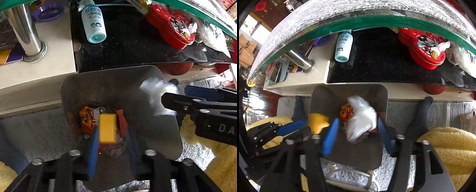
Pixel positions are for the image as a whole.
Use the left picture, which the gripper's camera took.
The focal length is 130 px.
nearer of the spot at 194,68 and the white plastic bag at 158,94: The white plastic bag at 158,94
Euclidean the metal bin at 76,89–the spray bottle at 93,20: 14 centimetres
the spot at 40,149 vs the spot at 220,114 nearer: The spot at 220,114
closest between the spot at 122,35 and the spray bottle at 93,20: The spray bottle at 93,20
depth order the metal bin at 76,89 vs the spot at 9,137 - farther: The spot at 9,137
camera range to the spot at 47,33: 21 centimetres
the white plastic bag at 158,94–the spot at 47,33 distance: 26 centimetres
the spot at 125,12 distance from viewpoint: 30 centimetres
